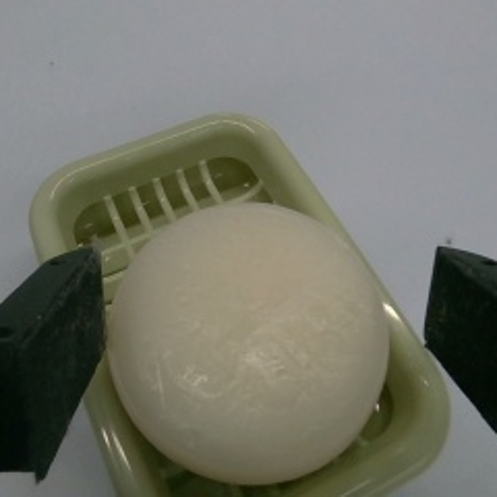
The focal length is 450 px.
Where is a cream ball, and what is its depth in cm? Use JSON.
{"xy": [249, 326], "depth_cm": 9.9}
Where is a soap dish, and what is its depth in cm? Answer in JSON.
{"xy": [216, 160], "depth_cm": 15.8}
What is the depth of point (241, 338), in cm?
9.8
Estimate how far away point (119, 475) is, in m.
0.103
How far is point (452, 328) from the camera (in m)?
0.088
